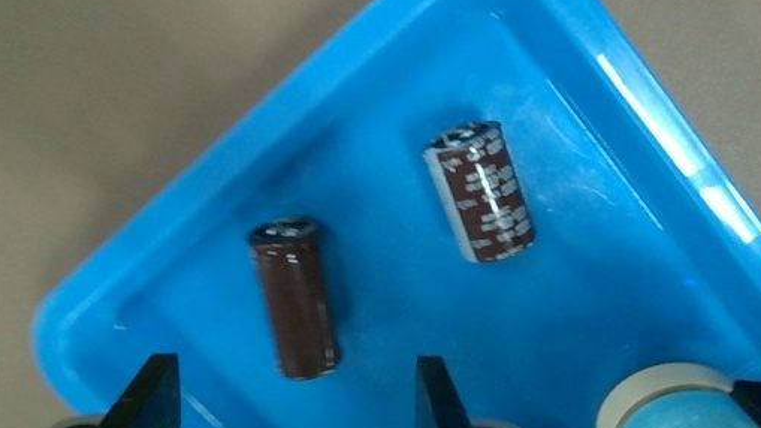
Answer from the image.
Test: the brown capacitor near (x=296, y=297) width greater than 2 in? no
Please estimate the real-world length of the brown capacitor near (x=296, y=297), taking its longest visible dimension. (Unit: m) I make the brown capacitor near (x=296, y=297) about 0.064 m.
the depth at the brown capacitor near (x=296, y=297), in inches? About 8.9 in from the camera.
